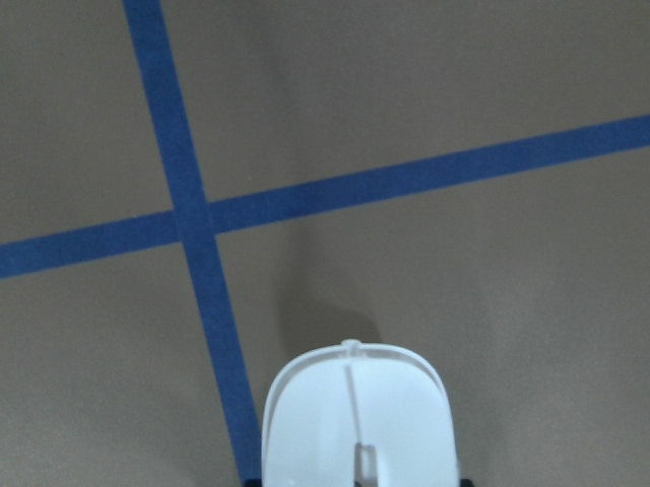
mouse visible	Yes.
